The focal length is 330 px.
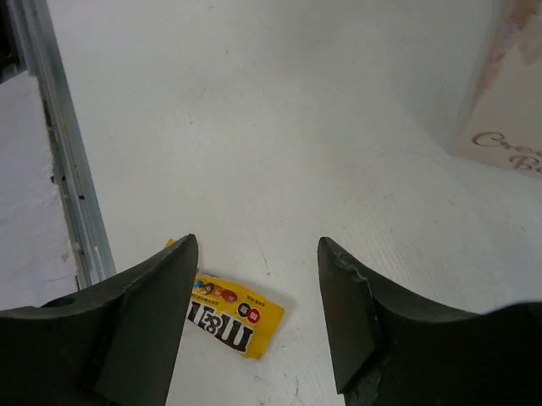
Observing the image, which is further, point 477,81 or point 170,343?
point 477,81

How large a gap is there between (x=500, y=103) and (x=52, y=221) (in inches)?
17.43

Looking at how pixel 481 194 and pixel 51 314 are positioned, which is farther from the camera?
pixel 481 194

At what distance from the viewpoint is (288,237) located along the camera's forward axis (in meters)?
0.319

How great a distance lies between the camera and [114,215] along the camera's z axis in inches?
14.37

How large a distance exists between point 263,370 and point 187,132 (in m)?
0.255

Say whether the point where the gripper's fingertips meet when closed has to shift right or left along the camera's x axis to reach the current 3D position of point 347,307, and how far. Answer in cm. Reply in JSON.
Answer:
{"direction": "right", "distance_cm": 2.8}

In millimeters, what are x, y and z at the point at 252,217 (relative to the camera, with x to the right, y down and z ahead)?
(-18, 10, 330)

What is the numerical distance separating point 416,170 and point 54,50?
1.546 ft

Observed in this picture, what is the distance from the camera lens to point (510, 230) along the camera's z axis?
0.917ft

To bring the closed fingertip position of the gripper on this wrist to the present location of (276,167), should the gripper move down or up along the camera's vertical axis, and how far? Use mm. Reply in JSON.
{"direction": "up", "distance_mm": 57}

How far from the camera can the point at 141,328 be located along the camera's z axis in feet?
0.278

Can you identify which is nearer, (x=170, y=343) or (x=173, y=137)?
(x=170, y=343)

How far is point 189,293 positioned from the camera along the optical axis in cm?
13.3

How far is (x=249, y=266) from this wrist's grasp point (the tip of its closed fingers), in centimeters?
17.8

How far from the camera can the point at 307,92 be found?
0.342 meters

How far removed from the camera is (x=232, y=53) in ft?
1.214

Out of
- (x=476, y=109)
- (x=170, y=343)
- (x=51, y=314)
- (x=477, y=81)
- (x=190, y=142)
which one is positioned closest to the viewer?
(x=51, y=314)

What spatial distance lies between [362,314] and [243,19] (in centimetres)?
38.6

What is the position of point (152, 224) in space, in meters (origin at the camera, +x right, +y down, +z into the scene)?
(-0.126, 0.018, 0.353)

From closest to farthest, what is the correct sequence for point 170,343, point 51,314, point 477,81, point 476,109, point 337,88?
1. point 51,314
2. point 170,343
3. point 476,109
4. point 477,81
5. point 337,88

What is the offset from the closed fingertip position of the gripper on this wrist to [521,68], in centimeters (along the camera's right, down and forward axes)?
(14.9, -9.6, 3.7)

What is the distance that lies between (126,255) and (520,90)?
363 mm

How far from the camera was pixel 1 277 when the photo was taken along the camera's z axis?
38.0cm

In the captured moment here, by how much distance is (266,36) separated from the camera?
1.197 feet

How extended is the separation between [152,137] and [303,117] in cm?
17.0

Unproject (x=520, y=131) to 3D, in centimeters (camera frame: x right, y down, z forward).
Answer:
(17.2, -5.3, 22.7)
